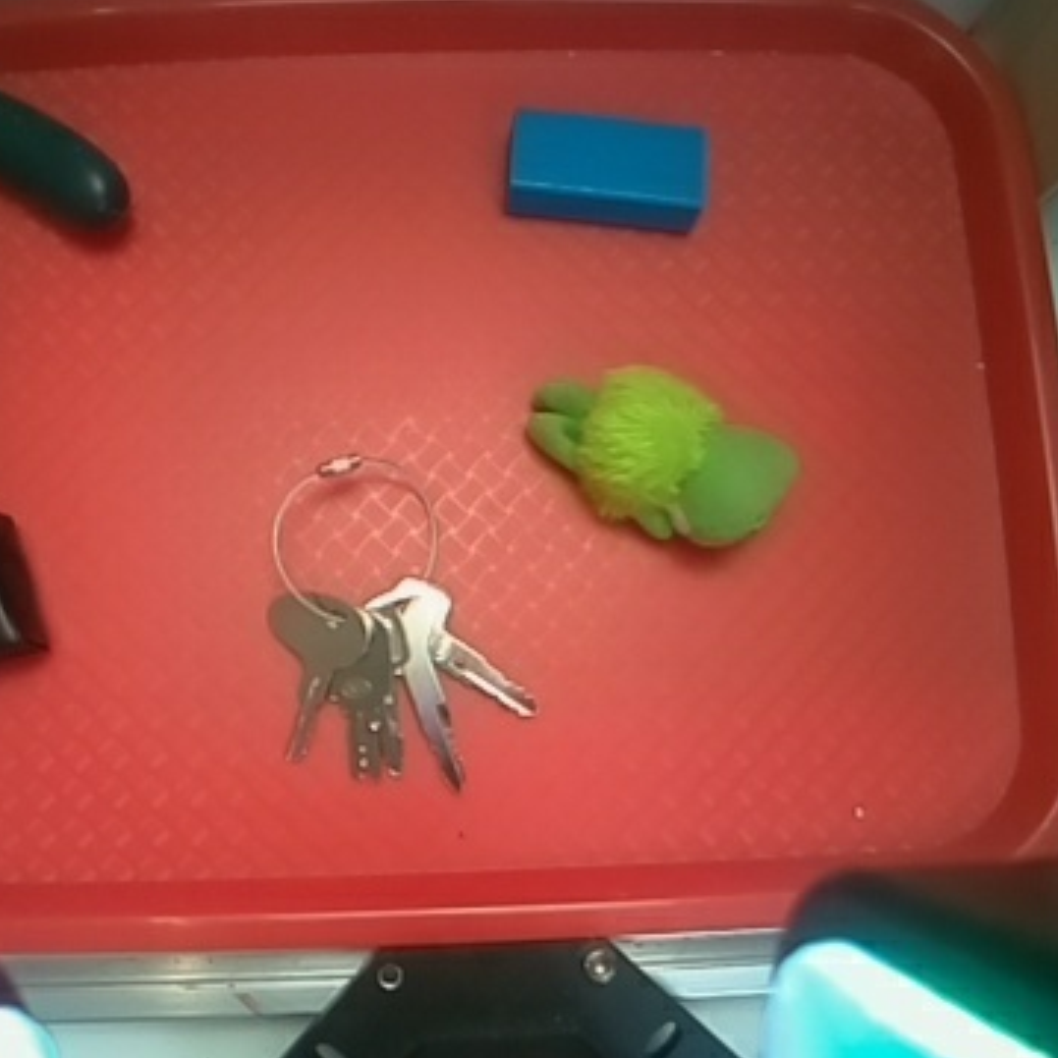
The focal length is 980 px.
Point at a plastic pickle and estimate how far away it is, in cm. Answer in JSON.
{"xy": [30, 154], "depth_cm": 28.5}
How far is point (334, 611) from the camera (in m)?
0.290
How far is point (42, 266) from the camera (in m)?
0.302
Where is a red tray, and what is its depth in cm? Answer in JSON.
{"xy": [417, 847], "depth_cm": 28.8}
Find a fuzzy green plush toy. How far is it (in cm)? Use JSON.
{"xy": [664, 455], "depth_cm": 26.7}
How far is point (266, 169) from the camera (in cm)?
30.5
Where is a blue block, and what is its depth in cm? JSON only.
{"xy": [608, 172], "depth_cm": 29.4}
